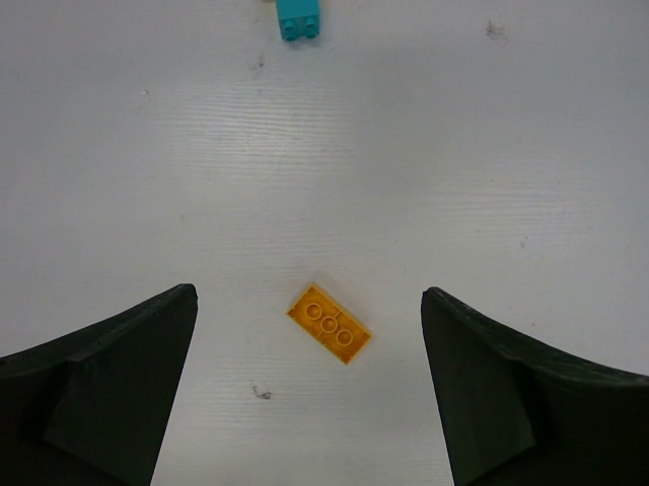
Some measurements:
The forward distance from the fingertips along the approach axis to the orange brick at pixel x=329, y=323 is 7 cm.
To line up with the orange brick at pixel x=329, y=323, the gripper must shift right.
